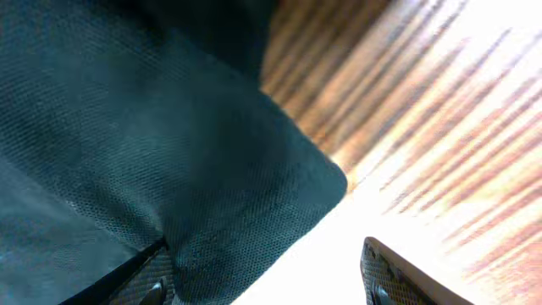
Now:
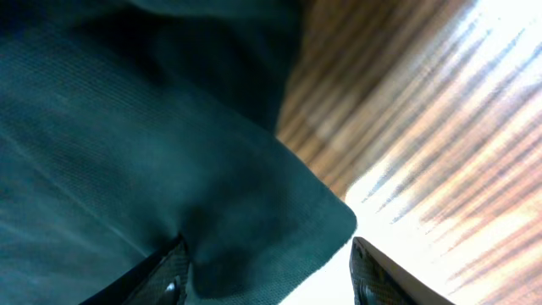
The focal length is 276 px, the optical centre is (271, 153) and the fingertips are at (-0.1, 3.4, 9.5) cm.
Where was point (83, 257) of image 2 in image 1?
[53, 229]
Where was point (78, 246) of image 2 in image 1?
[46, 216]
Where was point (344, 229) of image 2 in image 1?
[329, 189]
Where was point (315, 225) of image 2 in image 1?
[297, 187]
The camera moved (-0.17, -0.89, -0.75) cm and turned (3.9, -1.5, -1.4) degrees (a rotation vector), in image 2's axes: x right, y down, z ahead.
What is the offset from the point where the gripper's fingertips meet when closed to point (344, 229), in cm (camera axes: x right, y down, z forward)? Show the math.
Same point in image 1: (329, 189)
Lens distortion: small
Corrected for the turn = (329, 189) rotated by (-3.9, 1.5, 1.4) degrees = (336, 210)
Disparity in y = 210 − 229 = -19 px
Pixels from centre = 210 − 153 = 57 px
Depth = (focal length × move down − pixels from centre × move ahead) / disparity = (276 × (-0.89) − 57 × (-0.75)) / (-19) = (-245.64 − (-42.75)) / (-19) = -202.89 / (-19) = 10.7 cm
Right of the camera = (x − centre x) × depth / focal length = (344 − 271) × 10.7 / 276 = 2.8 cm
Down from the camera = (y − centre y) × depth / focal length = (229 − 153) × 10.7 / 276 = 2.9 cm
From the fingertips = (right, down, depth) − fingertips = (2.8, 2.9, 10.7) − (-0.1, 3.4, 9.5) = (2.9, -0.5, 1.2) cm
Between the fingers? maybe
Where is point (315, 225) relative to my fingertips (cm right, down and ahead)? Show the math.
Same point in image 1: (297, 187)
Lens distortion: small
Corrected for the turn = (297, 187) rotated by (-3.9, 1.5, 1.4) degrees = (304, 207)
Disparity in y = 207 − 225 = -18 px
Pixels from centre = 207 − 153 = 54 px
Depth = (focal length × move down − pixels from centre × move ahead) / disparity = (276 × (-0.89) − 54 × (-0.75)) / (-18) = (-245.64 − (-40.5)) / (-18) = -205.14 / (-18) = 11.4 cm
Right of the camera = (x − centre x) × depth / focal length = (315 − 271) × 11.4 / 276 = 1.8 cm
Down from the camera = (y − centre y) × depth / focal length = (225 − 153) × 11.4 / 276 = 3.0 cm
From the fingertips = (right, down, depth) − fingertips = (1.8, 3.0, 11.4) − (-0.1, 3.4, 9.5) = (1.9, -0.4, 1.9) cm
Between the fingers? no
